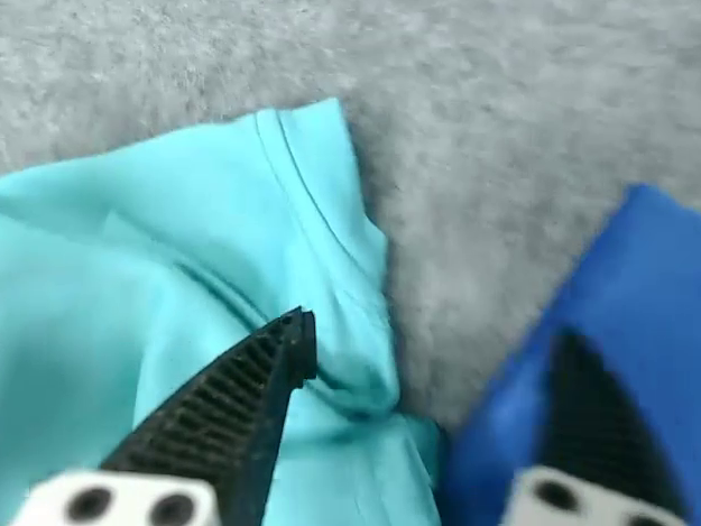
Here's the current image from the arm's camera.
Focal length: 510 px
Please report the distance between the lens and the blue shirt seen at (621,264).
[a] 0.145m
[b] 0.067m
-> a
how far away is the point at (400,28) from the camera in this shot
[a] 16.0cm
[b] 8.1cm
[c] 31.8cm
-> a
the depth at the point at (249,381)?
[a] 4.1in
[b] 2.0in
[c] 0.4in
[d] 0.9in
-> a
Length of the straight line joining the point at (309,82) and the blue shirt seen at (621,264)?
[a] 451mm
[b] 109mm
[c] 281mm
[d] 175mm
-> b
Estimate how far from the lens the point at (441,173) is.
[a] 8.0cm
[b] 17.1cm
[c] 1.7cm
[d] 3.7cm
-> b
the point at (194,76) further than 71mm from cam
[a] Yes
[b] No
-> a
